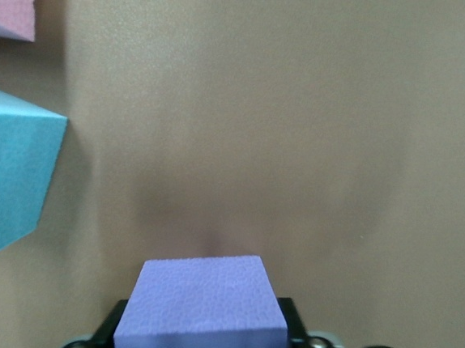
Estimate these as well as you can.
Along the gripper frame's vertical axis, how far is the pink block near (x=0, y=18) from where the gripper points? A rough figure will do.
13 centimeters up
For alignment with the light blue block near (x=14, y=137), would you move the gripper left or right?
left
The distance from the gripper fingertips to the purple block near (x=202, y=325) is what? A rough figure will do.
6 centimeters
